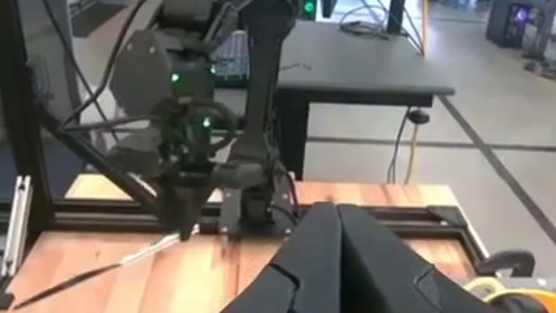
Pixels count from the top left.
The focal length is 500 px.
The actual distance between point (192, 267) and point (301, 154) is close to 0.53 m.
The image puts point (381, 41) at a depth of 1.50 m.
From point (422, 93) to point (423, 194) it is 0.28 m.
The z-distance from the camera to point (422, 93) is 1.18 m.
